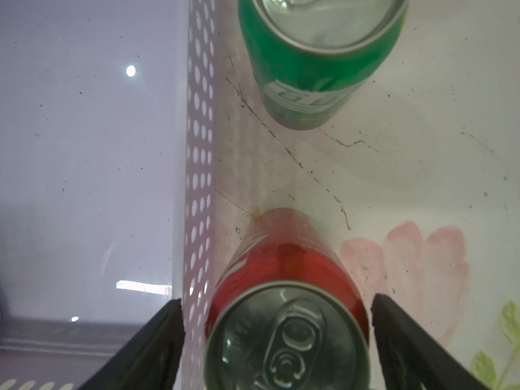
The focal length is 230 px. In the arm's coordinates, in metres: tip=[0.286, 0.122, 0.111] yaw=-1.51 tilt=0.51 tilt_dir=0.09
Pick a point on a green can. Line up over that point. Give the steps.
Green can: pixel (314, 63)
Spot straight below the gripper: (277, 310)
Gap right in the picture ≈ 0.011 m
Gap up in the picture ≈ 0.085 m
Picture right, in the arm's axes = (cos(yaw), sin(yaw)) = (cos(-1.51), sin(-1.51)) = (0.061, -0.998)
Picture up, in the arm's axes = (-sin(yaw), cos(yaw)) = (0.998, 0.061)
Move = gap right × picture right + gap up × picture up = 0.011 × (0.061, -0.998) + 0.085 × (0.998, 0.061) = (0.086, -0.006) m
New position = tip + move = (0.286, 0.122) + (0.086, -0.006) = (0.372, 0.116) m
Distance to move = √(0.086² + (-0.006)²) = 0.086 m
Lined up before moving (within 0.02 m)? 0.086 ≥ 0.02, so no
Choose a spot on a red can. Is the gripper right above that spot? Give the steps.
Red can: pixel (288, 262)
Spot straight below the gripper: (277, 310)
Gap right in the picture ≈ 0.004 m
Gap up in the picture ≈ 0.020 m
Picture right, in the arm's axes = (cos(yaw), sin(yaw)) = (cos(-1.51), sin(-1.51)) = (0.061, -0.998)
Picture up, in the arm's axes = (-sin(yaw), cos(yaw)) = (0.998, 0.061)
Move = gap right × picture right + gap up × picture up = 0.004 × (0.061, -0.998) + 0.020 × (0.998, 0.061) = (0.020, -0.003) m
New position = tip + move = (0.286, 0.122) + (0.020, -0.003) = (0.306, 0.119) m
Distance to move = √(0.020² + (-0.003)²) = 0.02022 m
Lined up (within 0.02 m)? 0.02022 ≥ 0.02, so no
